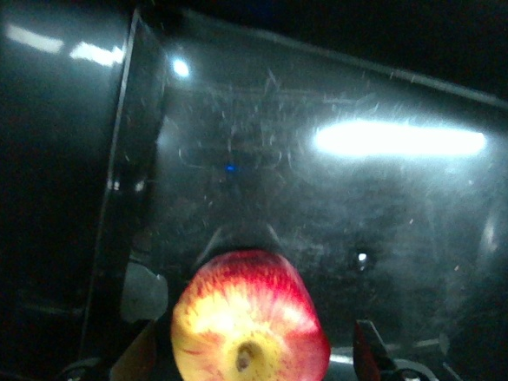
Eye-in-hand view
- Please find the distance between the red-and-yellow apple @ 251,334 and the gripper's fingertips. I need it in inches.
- It measures 1.5 in.
